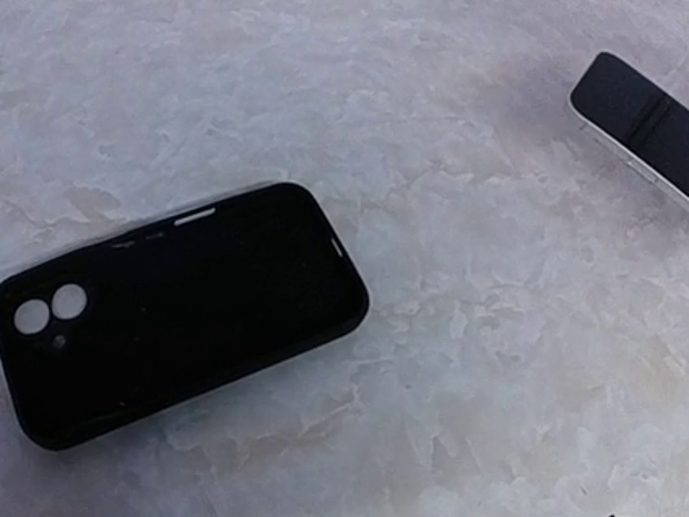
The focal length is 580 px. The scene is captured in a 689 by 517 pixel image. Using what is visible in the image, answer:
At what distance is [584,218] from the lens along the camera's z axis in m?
0.303

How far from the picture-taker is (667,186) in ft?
0.795

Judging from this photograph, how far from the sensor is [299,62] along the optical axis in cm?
31.9

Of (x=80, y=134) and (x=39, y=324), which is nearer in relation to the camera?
(x=39, y=324)

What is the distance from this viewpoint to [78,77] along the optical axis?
28.6 centimetres

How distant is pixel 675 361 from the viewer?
0.268m

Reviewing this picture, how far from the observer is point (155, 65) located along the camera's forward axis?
0.299 meters

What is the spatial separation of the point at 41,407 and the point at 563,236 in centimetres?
26.3

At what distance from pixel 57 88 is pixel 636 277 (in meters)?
0.335

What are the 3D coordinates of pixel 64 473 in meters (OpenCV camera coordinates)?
(-0.107, 0.081, 0.190)

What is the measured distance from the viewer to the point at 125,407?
203 millimetres

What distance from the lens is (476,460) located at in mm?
224

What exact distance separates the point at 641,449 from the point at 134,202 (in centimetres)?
26.7

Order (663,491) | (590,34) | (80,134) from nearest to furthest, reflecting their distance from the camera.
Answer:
(663,491) → (80,134) → (590,34)

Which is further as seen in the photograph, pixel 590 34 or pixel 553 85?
pixel 590 34

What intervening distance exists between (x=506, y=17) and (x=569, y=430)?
29.8 cm

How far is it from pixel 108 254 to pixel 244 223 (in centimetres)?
6.2

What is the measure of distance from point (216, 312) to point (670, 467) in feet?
0.742

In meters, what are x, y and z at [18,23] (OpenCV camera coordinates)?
(-0.204, -0.149, 0.301)

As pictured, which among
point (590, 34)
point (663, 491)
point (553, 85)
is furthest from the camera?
point (590, 34)

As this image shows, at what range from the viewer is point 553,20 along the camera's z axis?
40.3 centimetres

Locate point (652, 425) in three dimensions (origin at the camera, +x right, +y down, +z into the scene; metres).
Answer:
(0.152, 0.081, 0.247)

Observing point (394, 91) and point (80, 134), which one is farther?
point (394, 91)
